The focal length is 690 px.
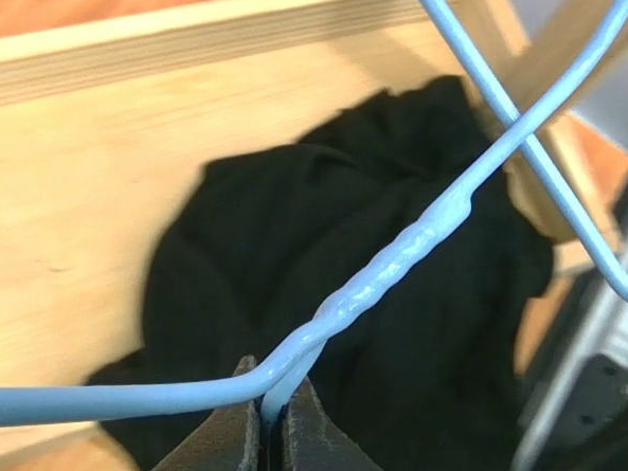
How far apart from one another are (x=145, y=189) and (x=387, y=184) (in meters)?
0.156

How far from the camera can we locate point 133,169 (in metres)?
0.451

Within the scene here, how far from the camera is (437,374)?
0.409 metres

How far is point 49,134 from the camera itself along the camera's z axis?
0.445 metres

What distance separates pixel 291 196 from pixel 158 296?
0.333 feet

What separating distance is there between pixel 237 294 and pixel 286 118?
159 mm

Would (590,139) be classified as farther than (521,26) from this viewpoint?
Yes

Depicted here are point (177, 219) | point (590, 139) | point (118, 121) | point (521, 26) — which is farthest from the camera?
point (590, 139)

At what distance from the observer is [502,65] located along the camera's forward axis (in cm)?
50.2

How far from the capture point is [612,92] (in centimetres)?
57.3

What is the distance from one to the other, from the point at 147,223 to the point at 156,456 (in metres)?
0.149

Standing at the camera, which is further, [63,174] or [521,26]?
[521,26]

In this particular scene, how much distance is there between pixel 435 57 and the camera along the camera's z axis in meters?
0.540

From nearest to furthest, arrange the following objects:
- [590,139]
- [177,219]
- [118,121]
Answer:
[177,219] → [118,121] → [590,139]

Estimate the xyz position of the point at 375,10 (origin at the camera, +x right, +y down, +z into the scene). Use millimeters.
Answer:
(43, -161, 510)

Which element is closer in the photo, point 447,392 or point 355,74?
point 447,392

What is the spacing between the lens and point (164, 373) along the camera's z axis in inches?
14.31

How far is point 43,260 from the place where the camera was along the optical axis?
1.363 ft

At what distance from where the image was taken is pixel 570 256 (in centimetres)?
45.0

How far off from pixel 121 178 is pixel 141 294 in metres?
0.080

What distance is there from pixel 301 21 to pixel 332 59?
0.041 metres

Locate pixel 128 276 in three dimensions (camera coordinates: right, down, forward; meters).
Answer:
(-0.117, 0.026, 0.424)

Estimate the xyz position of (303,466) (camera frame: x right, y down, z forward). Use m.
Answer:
(-0.001, 0.030, 0.087)
